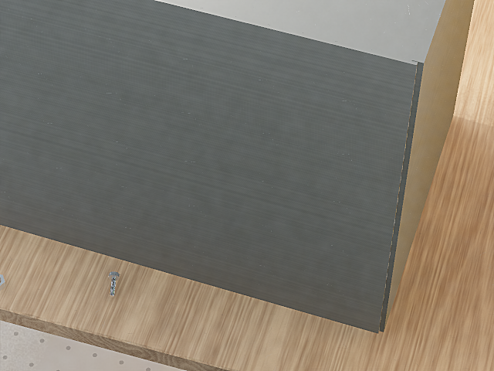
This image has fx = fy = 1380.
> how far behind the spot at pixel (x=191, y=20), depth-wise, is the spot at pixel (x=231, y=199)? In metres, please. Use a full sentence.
Relative to the camera, the spot at pixel (x=231, y=199) is deeper than the spot at pixel (x=191, y=20) by 0.19 metres.
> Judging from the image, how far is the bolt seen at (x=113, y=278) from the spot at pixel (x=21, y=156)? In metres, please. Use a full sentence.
The estimated distance from the spot at pixel (x=21, y=156) to the bolt seen at (x=113, y=278) is 0.17 metres.
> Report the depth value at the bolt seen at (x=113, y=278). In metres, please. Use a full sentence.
The picture puts the bolt seen at (x=113, y=278) at a depth of 1.49 metres.
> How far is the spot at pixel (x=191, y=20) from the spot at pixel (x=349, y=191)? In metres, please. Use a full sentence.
The spot at pixel (x=191, y=20) and the spot at pixel (x=349, y=191) are 0.23 metres apart.
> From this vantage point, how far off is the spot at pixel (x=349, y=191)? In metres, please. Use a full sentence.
The scene depth at the spot at pixel (x=349, y=191) is 1.28 metres.
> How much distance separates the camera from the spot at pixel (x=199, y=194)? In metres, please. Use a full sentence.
The estimated depth of the spot at pixel (x=199, y=194) from the camera is 1.36 metres.
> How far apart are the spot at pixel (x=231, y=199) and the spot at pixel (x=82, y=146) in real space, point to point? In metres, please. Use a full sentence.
The distance of the spot at pixel (x=231, y=199) from the spot at pixel (x=82, y=146) is about 0.16 metres.
